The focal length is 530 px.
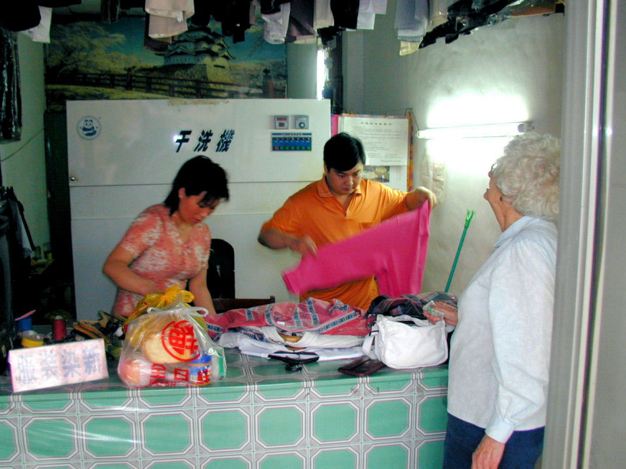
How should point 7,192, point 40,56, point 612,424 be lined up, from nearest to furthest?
1. point 612,424
2. point 7,192
3. point 40,56

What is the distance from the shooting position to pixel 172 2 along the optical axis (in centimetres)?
265

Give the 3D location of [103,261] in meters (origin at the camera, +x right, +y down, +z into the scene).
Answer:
(-1.65, 0.21, 4.17)

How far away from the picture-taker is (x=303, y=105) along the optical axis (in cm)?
422

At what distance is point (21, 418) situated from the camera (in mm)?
1663

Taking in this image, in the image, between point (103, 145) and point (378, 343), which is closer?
point (378, 343)

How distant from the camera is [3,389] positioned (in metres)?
1.69

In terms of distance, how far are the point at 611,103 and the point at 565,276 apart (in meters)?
0.36

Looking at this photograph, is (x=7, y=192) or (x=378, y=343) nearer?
(x=378, y=343)

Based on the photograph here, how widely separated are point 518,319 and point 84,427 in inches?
53.6

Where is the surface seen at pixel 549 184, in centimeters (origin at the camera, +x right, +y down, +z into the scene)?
(65, -14, 147)

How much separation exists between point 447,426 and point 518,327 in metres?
0.47

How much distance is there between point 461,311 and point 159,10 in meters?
2.09

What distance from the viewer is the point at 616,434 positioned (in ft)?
3.57

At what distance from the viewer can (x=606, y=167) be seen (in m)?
1.04

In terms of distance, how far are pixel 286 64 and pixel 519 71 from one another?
437 centimetres

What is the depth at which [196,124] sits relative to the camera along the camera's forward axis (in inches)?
163

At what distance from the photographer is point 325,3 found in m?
3.15

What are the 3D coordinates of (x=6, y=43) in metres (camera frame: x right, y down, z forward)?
(-1.95, -1.21, 3.34)

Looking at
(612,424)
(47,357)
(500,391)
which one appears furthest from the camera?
(47,357)

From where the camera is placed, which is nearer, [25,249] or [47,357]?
[47,357]

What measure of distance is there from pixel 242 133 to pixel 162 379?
2.78m

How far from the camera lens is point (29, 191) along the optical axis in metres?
5.74
